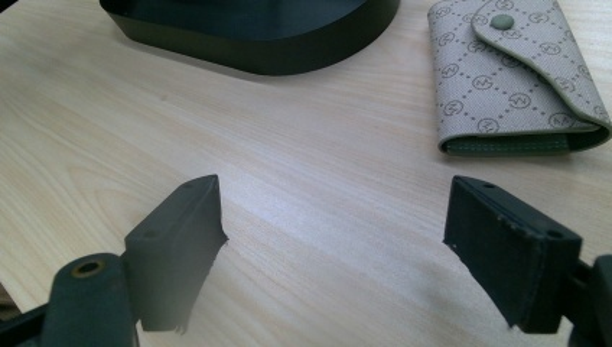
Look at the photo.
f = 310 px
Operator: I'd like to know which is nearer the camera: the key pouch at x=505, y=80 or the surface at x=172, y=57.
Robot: key pouch at x=505, y=80
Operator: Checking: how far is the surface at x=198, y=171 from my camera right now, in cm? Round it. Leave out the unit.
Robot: 19
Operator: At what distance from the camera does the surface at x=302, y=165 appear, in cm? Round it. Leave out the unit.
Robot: 17
